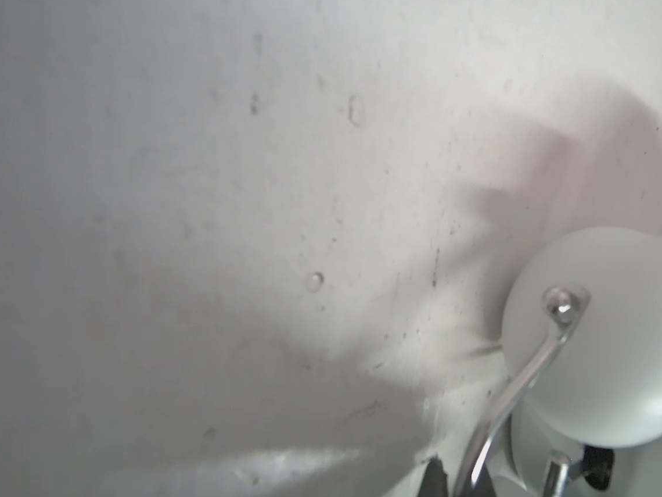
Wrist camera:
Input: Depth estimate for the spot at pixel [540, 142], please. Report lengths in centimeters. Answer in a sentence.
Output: From the look of it, the spot at pixel [540, 142] is 9.3 centimeters from the camera.
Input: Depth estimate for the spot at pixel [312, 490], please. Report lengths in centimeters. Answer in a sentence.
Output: In camera coordinates, the spot at pixel [312, 490] has a depth of 8.8 centimeters.
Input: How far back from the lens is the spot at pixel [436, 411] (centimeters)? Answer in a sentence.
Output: The distance between the camera and the spot at pixel [436, 411] comes out to 10.2 centimeters.
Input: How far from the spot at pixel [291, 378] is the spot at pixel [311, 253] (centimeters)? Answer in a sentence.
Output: The segment joining the spot at pixel [311, 253] and the spot at pixel [291, 378] has a length of 2.4 centimeters.
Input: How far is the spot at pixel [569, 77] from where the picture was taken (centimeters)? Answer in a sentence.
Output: The depth of the spot at pixel [569, 77] is 9.4 centimeters.
